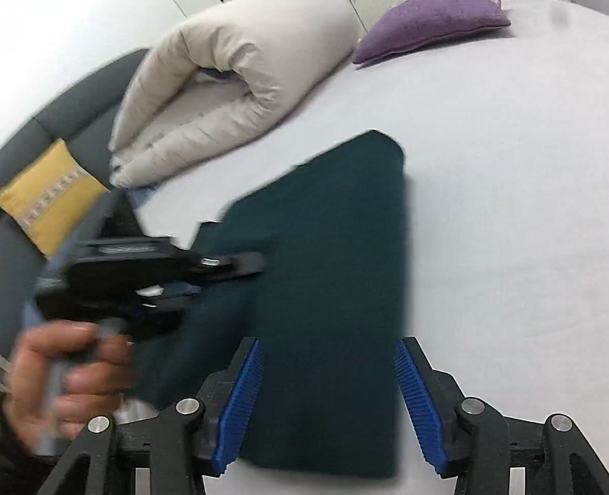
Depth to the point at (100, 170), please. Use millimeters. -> 1160 millimeters.
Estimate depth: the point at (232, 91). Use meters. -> 0.694 meters.
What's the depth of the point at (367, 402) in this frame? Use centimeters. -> 16.8 centimeters.
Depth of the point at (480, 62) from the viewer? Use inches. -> 16.8 inches.
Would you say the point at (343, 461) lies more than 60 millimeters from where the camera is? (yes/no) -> Yes.
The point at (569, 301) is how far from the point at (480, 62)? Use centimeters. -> 48.4 centimeters.
